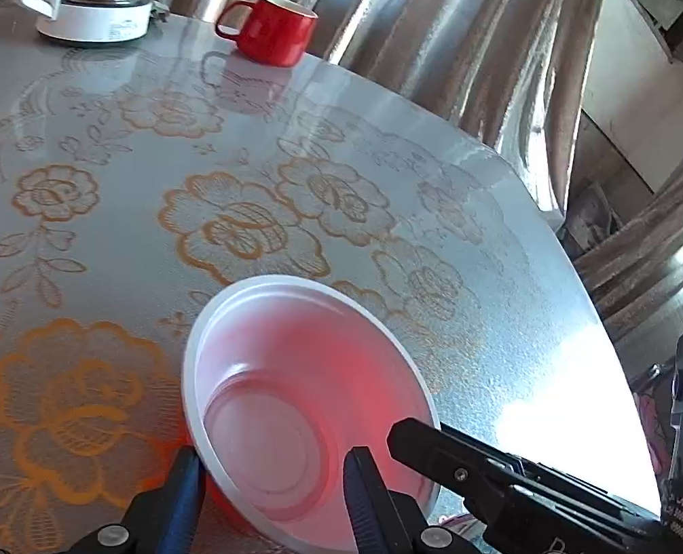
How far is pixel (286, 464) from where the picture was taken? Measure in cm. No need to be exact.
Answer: about 17 cm
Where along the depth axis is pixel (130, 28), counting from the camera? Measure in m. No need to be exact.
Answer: about 0.36 m
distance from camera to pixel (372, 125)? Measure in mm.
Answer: about 517 mm
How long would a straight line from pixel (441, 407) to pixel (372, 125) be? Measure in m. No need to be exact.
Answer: about 0.38 m
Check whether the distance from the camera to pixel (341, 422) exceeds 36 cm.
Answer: no
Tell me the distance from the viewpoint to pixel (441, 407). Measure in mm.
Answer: about 261 mm
